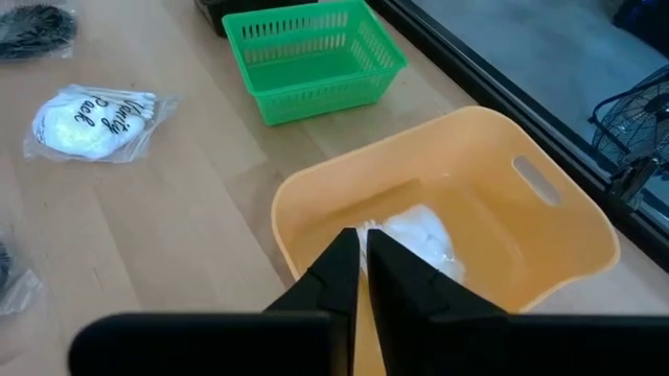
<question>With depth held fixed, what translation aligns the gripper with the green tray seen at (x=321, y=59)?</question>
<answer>2.5 centimeters left, 5.7 centimeters up</answer>
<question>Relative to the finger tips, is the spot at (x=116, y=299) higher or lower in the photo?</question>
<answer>lower</answer>
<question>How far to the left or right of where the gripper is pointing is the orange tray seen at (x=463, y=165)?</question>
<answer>10.7 centimeters right</answer>
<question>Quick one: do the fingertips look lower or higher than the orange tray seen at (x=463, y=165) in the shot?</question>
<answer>lower</answer>
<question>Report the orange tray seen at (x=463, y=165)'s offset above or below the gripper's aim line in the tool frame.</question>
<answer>3.4 centimeters down</answer>
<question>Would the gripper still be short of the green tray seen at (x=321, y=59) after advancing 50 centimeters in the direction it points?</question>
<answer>no</answer>
